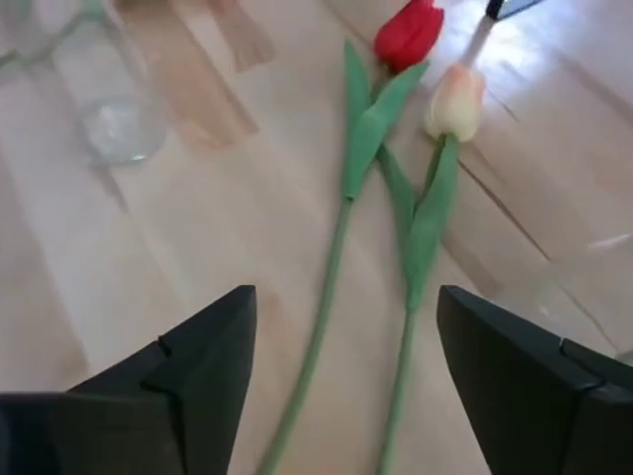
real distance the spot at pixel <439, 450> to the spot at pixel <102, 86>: 0.272 metres
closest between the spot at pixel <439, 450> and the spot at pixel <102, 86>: The spot at pixel <439, 450>
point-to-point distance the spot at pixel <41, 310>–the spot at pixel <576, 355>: 0.216 metres
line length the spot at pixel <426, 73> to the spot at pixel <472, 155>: 0.068 metres
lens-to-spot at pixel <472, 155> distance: 0.253 metres
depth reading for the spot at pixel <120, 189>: 0.230 metres
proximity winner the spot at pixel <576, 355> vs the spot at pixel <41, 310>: The spot at pixel <576, 355>
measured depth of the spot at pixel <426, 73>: 0.280 metres
